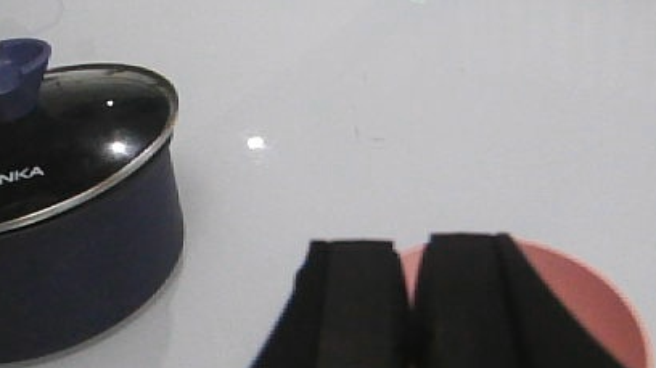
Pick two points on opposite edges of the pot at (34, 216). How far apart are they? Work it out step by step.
Actual size ≈ 17.0 cm
Edges: (32, 39), (32, 357)
Apparent size = 357 - 39 = 318 px
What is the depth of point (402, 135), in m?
0.606
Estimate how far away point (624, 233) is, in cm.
48.9
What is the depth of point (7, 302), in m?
0.396
